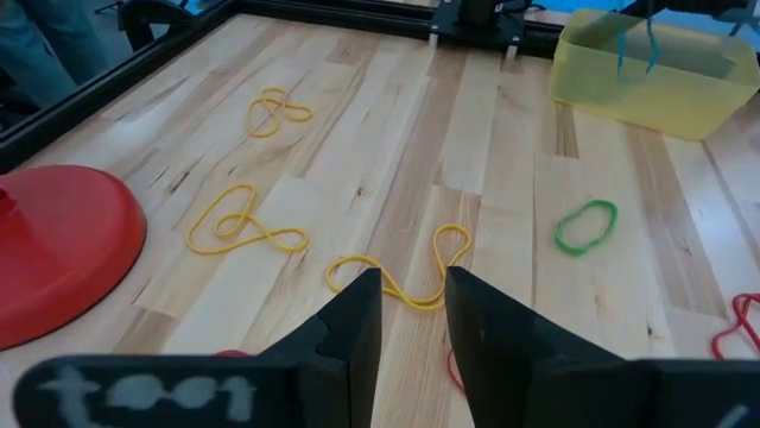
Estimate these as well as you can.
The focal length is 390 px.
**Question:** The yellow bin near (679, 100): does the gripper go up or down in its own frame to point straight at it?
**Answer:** up

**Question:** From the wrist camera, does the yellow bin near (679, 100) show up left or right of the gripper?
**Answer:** right

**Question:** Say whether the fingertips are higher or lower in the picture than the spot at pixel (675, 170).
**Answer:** lower

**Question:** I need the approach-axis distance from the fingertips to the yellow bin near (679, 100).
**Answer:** 30.9cm

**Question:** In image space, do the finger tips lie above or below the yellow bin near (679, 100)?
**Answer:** below

